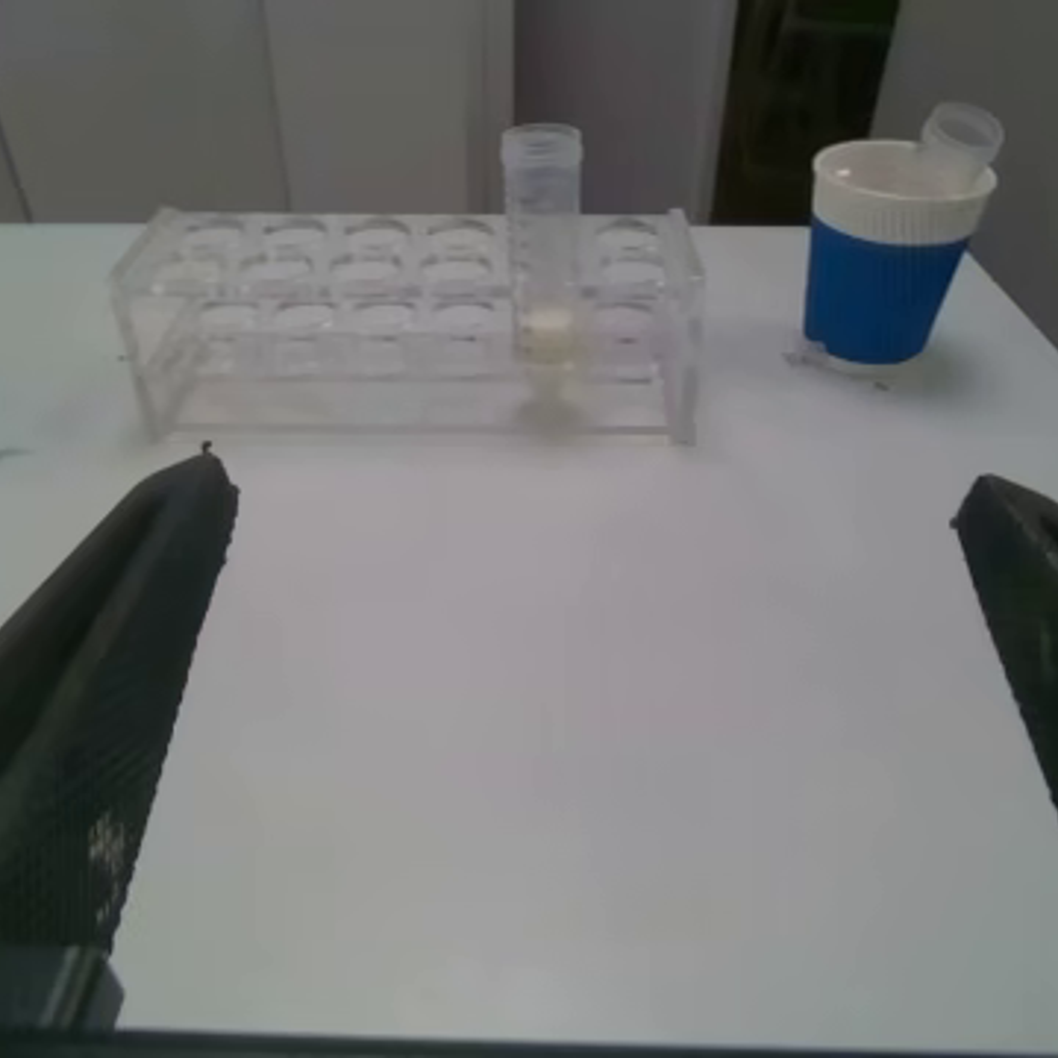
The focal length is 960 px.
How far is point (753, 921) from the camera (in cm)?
24.7
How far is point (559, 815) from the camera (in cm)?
27.1
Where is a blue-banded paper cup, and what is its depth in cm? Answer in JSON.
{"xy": [891, 224], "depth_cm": 40.5}
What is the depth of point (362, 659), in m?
0.317
